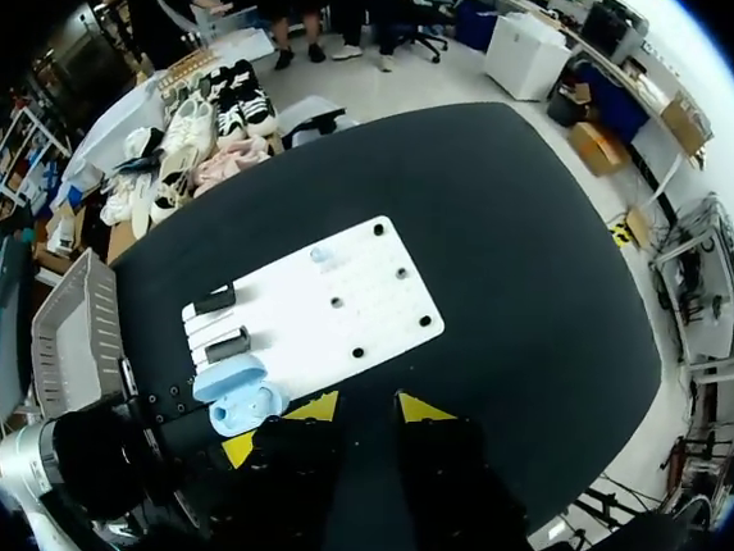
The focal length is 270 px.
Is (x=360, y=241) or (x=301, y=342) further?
(x=360, y=241)

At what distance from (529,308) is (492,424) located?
0.155 metres

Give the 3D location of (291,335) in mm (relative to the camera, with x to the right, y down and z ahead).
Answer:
(-85, 66, 290)

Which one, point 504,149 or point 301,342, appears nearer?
point 301,342

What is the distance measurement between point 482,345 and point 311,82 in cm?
204.4

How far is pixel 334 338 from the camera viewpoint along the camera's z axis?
0.288 metres

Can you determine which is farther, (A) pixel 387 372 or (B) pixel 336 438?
(A) pixel 387 372

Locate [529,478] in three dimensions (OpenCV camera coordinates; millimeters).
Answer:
(216, 265, 232)

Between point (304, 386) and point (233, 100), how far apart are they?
2.910 feet

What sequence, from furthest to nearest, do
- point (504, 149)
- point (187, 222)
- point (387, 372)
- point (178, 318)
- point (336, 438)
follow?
point (504, 149) > point (187, 222) > point (178, 318) > point (387, 372) > point (336, 438)

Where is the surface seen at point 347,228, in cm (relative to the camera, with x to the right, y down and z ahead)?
(-2.4, -5.9, 33.7)

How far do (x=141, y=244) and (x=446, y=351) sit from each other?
50.4cm

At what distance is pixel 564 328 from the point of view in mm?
294

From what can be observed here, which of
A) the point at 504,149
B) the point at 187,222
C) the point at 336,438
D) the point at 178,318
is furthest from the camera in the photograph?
the point at 504,149

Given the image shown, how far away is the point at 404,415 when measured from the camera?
0.086 metres

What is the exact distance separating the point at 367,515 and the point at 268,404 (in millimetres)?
240

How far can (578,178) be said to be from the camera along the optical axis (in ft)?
4.247

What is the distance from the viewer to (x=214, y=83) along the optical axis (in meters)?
0.751

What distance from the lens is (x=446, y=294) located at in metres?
0.310

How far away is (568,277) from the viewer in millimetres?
317

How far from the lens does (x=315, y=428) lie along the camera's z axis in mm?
79

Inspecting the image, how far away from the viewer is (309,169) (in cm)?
37.0

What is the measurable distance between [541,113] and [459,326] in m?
2.167
